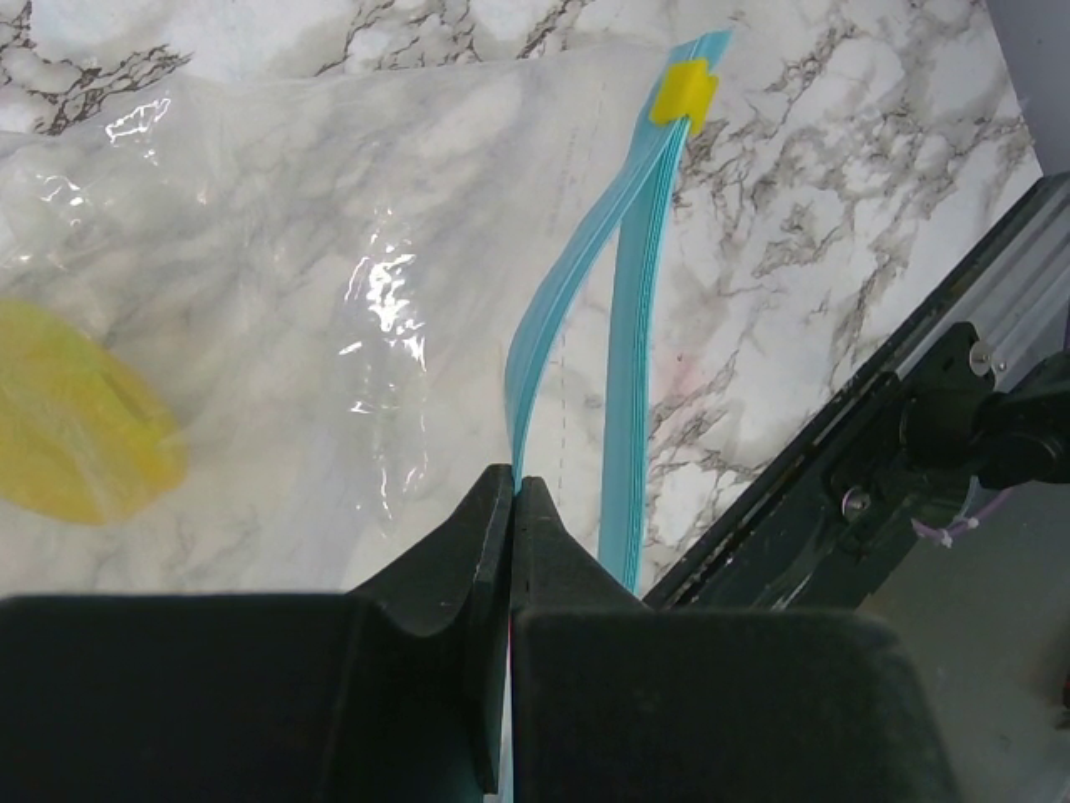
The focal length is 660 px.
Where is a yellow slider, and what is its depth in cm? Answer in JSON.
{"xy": [682, 92], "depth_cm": 13.3}
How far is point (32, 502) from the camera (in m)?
0.27
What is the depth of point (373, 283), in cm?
33.0
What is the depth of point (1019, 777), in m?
0.62
